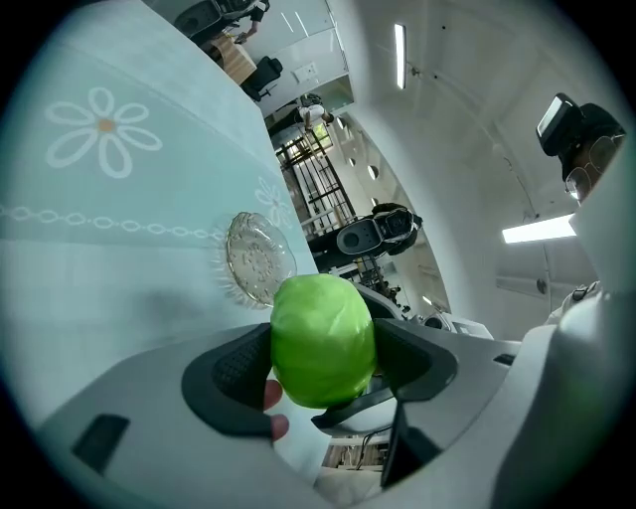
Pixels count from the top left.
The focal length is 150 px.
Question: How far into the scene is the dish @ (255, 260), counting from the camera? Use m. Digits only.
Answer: 0.238

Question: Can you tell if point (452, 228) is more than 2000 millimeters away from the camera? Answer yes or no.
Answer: yes

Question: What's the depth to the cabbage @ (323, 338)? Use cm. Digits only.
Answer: 6.3

